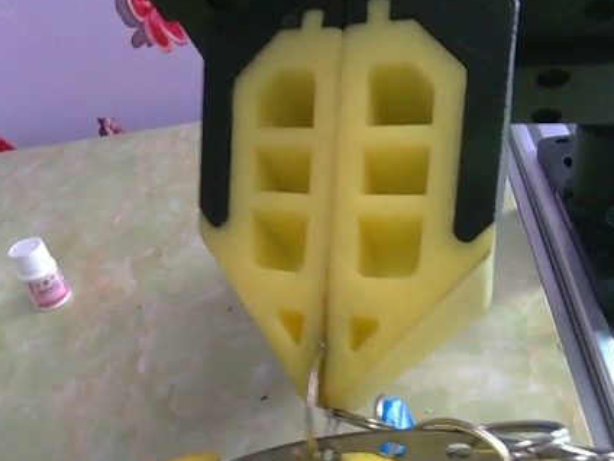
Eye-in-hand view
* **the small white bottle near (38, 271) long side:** 6 centimetres
